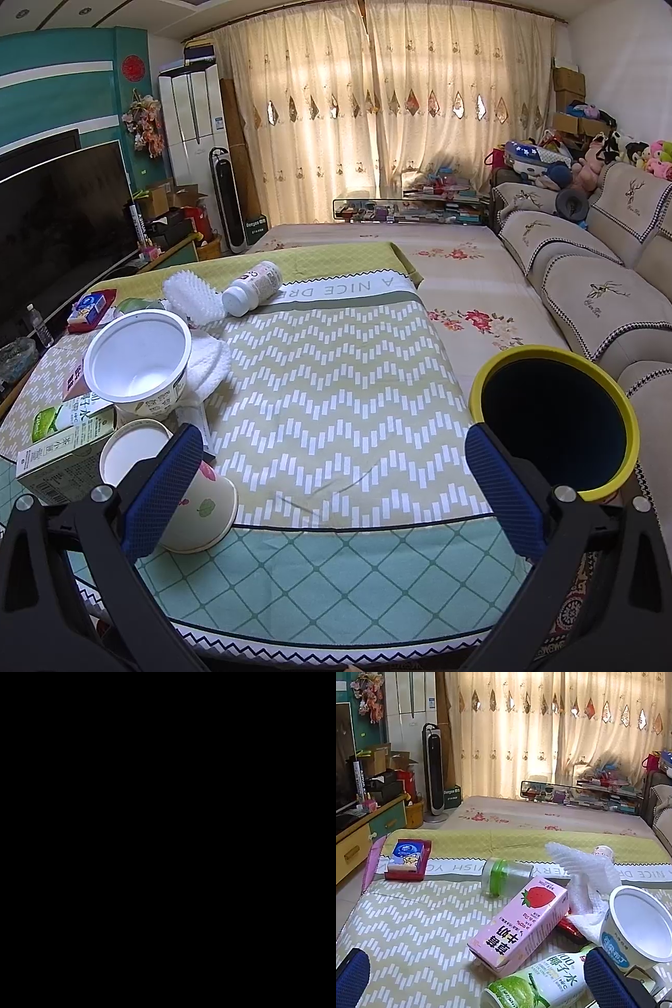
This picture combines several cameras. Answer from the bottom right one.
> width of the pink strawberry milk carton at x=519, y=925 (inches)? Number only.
2.3
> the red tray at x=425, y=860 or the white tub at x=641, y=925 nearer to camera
white tub
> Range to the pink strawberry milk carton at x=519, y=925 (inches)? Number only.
11.0
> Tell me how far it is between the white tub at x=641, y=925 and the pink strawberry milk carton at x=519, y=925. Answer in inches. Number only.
5.3
